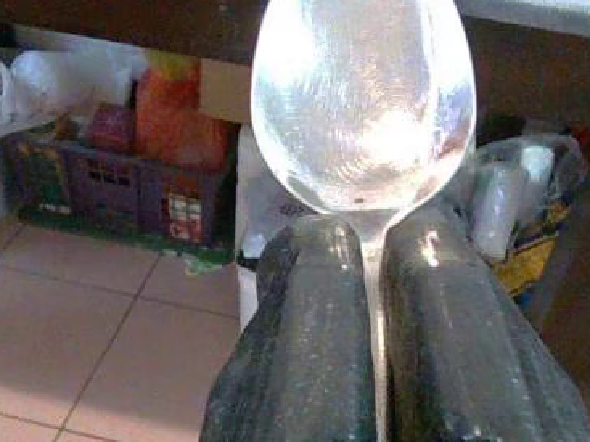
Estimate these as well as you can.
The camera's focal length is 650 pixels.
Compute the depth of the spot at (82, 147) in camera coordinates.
~1151 millimeters
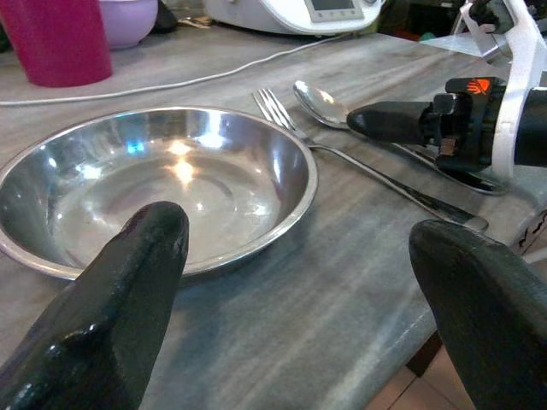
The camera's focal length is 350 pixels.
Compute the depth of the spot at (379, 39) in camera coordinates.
~606 millimeters
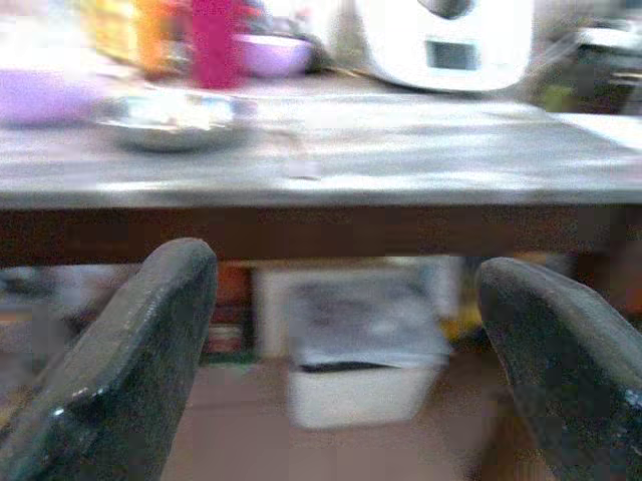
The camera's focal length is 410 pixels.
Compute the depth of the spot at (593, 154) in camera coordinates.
~482 millimeters
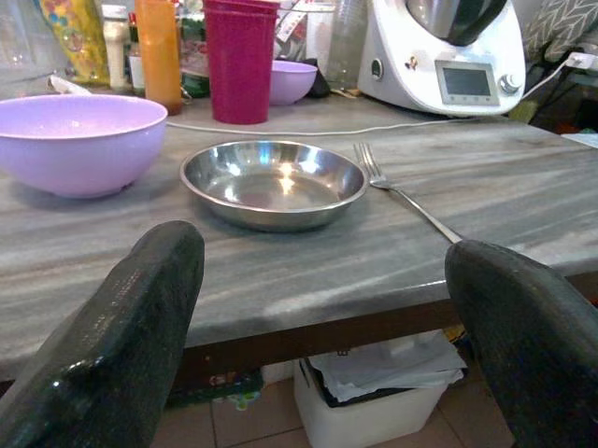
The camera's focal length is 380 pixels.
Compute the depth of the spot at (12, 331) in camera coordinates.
~191 millimeters
